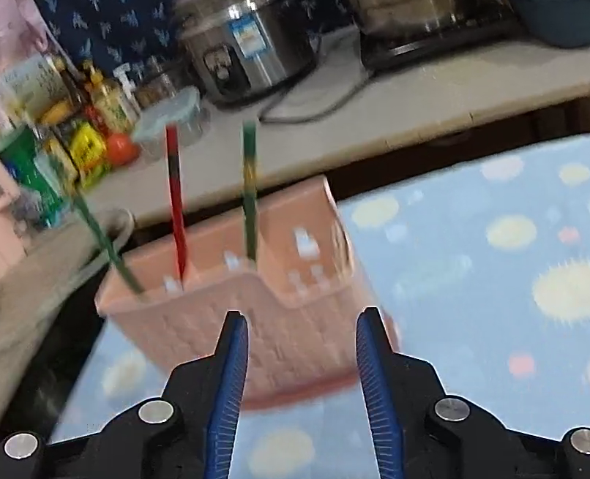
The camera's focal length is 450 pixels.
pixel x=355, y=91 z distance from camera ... 71 cm
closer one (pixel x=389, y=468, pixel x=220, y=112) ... pixel x=389, y=468
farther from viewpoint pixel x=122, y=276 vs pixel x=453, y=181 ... pixel x=453, y=181
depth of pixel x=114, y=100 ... 101 cm
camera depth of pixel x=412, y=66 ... 71 cm
